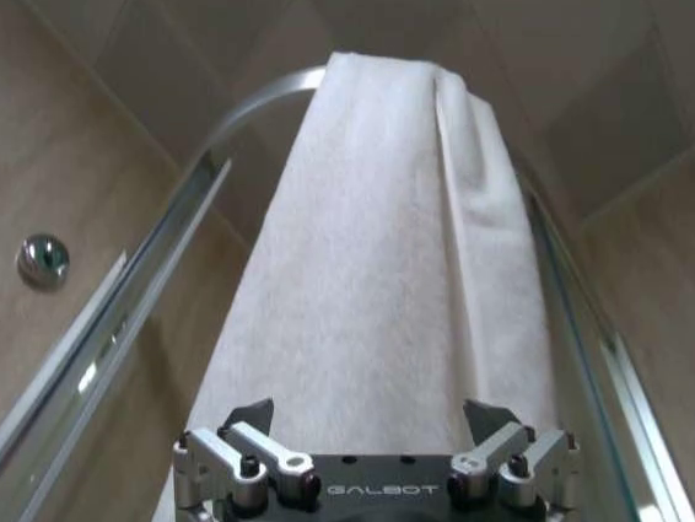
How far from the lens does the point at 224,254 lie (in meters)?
1.319

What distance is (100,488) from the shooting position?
0.815m

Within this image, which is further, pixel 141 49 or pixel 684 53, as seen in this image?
pixel 141 49

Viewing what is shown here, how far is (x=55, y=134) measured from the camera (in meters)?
1.044

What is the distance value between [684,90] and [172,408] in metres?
1.380

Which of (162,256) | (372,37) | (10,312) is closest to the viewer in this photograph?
(162,256)

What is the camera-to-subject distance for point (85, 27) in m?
1.135

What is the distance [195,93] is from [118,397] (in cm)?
66.5

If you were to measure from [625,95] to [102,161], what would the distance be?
1377mm

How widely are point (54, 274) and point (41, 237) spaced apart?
0.232 ft

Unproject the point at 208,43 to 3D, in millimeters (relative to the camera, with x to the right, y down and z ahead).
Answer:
(-381, -446, 1109)

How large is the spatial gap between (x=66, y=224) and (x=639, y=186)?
1.468 metres

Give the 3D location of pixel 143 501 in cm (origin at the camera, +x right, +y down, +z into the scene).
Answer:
(-44.9, 39.6, 86.3)

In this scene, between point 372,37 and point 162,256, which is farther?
point 372,37

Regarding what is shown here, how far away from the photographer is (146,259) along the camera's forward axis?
1.993 feet

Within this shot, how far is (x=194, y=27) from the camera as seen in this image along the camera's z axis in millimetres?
1095

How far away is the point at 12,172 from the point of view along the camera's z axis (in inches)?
36.45

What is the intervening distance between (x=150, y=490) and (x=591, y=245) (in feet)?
3.976

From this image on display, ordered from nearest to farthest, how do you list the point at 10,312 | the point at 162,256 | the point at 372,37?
the point at 162,256
the point at 10,312
the point at 372,37

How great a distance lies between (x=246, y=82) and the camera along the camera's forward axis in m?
1.147

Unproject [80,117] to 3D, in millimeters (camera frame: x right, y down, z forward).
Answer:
(-739, -298, 1116)

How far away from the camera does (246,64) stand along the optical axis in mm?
1123

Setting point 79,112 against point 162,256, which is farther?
point 79,112
